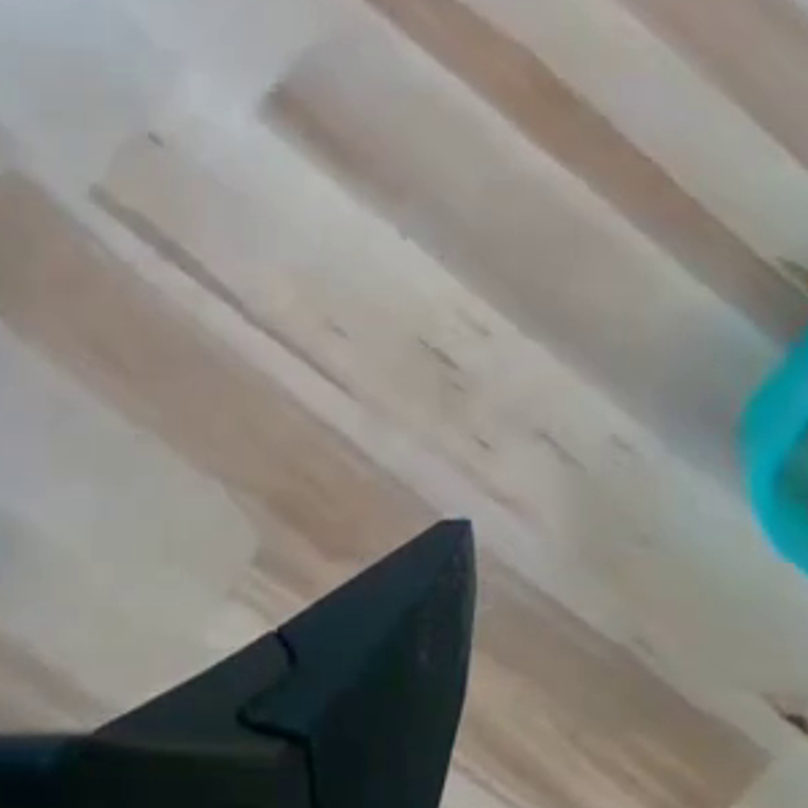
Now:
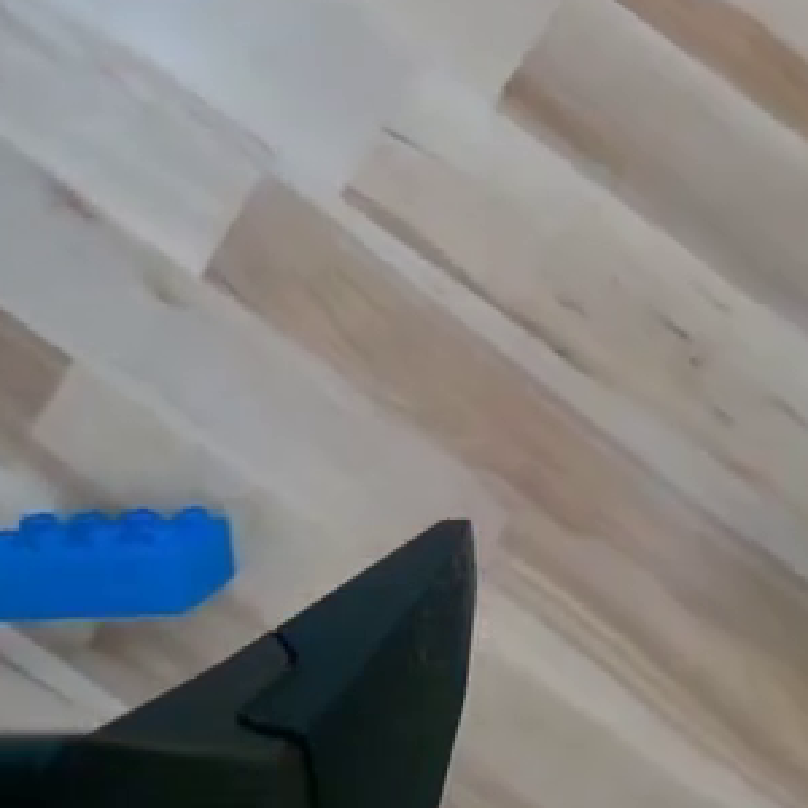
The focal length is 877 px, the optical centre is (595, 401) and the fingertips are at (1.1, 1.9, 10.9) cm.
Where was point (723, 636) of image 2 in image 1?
[493, 665]
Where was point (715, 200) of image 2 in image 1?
[479, 225]
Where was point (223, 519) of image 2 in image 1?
out of view
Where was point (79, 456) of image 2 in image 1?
out of view
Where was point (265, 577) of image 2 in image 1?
[0, 592]
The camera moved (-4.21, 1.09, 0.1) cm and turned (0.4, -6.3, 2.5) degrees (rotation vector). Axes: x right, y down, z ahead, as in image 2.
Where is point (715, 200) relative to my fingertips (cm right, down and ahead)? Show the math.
Same point in image 1: (479, 225)
Lens distortion: small
Without the rotation = (479, 225) rotated by (-0.4, 6.3, -2.5) degrees = (569, 236)
Parallax in x = 569 - 715 = -146 px
Pixels from centre = 569 - 595 = -26 px
Depth = (focal length × move right - pixels from centre × move ahead) / parallax = (877 × (-4.21) - (-26) × 0.1) / (-146) = (-3692.17 - (-2.6)) / (-146) = -3689.57 / (-146) = 25.3 cm
Right of the camera = (x - centre x) × depth / focal length = (715 - 595) × 25.3 / 877 = 3.5 cm
Down from the camera = (y - centre y) × depth / focal length = (200 - 401) × 25.3 / 877 = -5.8 cm
From the fingertips = (right, down, depth) - fingertips = (3.5, -5.8, 25.3) - (1.1, 1.9, 10.9) = (2.4, -7.7, 14.4) cm
If I closed now, would that point be between the fingertips? no
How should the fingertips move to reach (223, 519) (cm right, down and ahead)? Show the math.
Same point in image 1: out of view, so can't triangulate
Depth ≈ 27.1 cm
Right of the camera = (x - centre x) × depth / focal length = (223 - 595) × 27.1 / 877 = -11.5 cm
Down from the camera = (y - centre y) × depth / focal length = (519 - 401) × 27.1 / 877 = 3.6 cm
From the fingertips = (right, down, depth) - fingertips = (-11.5, 3.6, 27.1) - (1.1, 1.9, 10.9) = (-12.6, 1.7, 16.2) cm
If I closed now, would that point be between the fingertips? no
